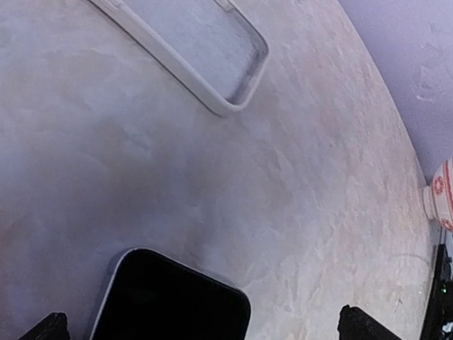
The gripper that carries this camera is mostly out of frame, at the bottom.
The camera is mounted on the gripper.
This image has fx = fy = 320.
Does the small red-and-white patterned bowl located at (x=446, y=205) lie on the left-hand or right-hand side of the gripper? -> Right.
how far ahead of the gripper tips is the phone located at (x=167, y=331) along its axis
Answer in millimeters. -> 12 mm.
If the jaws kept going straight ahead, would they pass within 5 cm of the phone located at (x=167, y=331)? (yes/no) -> Yes.
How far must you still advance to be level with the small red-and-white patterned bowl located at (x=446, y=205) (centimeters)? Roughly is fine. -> 22 cm.
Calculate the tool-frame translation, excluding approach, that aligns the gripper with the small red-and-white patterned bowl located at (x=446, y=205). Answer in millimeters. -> 325 mm to the right, then 95 mm down.
